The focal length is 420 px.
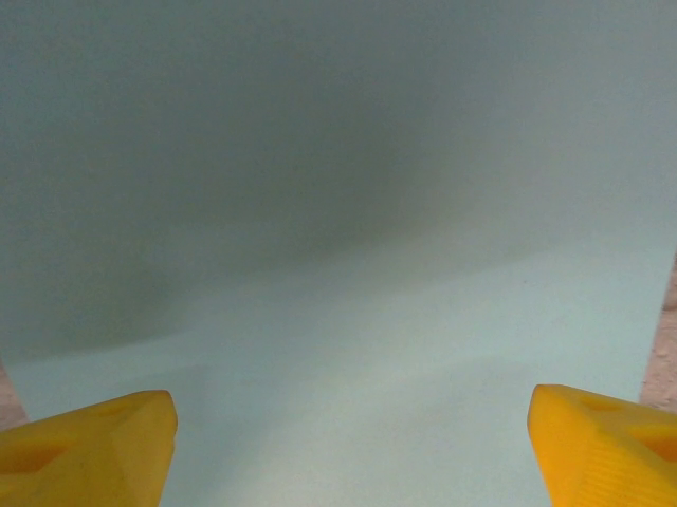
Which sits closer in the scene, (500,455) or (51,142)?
(51,142)

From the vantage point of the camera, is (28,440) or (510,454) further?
(510,454)

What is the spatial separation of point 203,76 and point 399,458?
0.435 ft

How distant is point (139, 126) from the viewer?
90mm

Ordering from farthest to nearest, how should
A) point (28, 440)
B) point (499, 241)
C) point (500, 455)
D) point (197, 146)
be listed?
point (500, 455) → point (499, 241) → point (197, 146) → point (28, 440)

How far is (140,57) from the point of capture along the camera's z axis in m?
0.09

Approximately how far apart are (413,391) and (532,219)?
65 mm

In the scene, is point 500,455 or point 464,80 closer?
point 464,80

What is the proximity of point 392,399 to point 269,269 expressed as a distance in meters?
0.06

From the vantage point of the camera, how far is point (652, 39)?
0.341 feet

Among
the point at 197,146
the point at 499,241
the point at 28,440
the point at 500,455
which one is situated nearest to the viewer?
the point at 28,440

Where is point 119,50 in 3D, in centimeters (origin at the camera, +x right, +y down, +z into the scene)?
(-4.6, -4.2, 8.4)

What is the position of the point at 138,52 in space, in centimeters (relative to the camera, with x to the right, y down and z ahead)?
(-4.3, -4.2, 8.5)

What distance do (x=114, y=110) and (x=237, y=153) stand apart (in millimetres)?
27

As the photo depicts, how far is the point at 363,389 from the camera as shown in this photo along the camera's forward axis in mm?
129

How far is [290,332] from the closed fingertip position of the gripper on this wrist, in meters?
0.03

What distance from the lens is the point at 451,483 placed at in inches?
6.07

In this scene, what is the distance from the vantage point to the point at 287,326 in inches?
4.56

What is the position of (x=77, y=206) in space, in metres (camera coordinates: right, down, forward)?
(-0.061, -0.011, 0.094)

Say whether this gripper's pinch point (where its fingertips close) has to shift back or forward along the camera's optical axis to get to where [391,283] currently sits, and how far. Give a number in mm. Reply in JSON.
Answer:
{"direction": "forward", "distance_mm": 24}

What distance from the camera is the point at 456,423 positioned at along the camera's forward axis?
0.468 feet

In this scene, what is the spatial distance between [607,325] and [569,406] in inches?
3.02

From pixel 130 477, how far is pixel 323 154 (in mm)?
78

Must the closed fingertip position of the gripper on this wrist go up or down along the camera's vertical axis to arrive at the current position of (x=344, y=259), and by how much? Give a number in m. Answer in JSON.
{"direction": "up", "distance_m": 0.034}

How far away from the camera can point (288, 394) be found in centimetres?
12.5

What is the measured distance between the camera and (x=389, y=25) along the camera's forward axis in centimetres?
9.2

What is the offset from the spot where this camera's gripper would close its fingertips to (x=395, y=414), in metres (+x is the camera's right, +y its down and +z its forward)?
(0.016, 0.018, 0.043)
